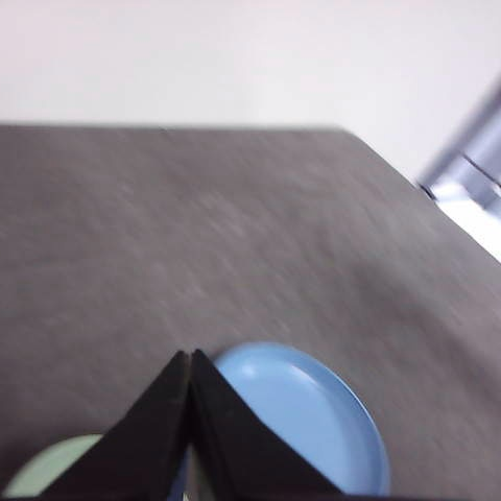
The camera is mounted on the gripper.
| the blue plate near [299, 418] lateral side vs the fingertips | Right |
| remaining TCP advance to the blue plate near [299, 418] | 12 inches |
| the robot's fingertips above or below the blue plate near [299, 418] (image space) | Above |
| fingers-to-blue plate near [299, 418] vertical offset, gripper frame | Down 10 inches |
